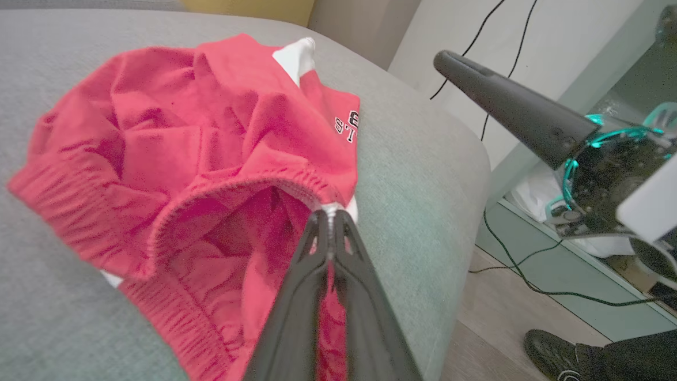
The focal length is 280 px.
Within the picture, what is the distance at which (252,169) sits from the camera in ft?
0.41

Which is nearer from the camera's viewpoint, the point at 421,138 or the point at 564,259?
the point at 421,138

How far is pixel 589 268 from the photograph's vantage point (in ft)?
2.42

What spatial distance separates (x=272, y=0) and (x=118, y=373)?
0.76m

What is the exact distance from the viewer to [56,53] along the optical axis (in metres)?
0.19

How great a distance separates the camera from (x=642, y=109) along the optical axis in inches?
27.58

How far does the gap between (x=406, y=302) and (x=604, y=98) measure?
859mm

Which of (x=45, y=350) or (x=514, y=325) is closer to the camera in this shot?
(x=45, y=350)

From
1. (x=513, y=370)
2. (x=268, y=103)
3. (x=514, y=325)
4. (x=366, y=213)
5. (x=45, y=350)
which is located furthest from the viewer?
(x=514, y=325)

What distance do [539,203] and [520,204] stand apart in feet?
0.15

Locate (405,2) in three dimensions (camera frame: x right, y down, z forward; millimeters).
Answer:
(190, -538, 809)

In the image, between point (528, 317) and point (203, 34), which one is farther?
point (528, 317)

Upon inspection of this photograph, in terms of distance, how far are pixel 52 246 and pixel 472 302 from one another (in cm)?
78.3

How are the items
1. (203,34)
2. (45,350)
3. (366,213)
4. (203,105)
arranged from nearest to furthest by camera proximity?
(45,350) < (203,105) < (366,213) < (203,34)

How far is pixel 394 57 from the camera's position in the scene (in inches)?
39.52

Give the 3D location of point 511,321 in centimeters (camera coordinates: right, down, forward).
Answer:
(43.6, 33.1, 69.6)

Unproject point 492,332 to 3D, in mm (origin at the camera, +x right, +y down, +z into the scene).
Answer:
(363, 334, 651)

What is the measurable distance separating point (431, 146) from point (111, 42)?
36.6 cm

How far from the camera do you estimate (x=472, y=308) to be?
2.235 feet

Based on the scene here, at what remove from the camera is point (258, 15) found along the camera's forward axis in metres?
0.65

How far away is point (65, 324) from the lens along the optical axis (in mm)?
95

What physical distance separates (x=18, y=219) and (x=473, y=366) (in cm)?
71.2

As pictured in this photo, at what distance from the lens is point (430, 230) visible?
0.26 m
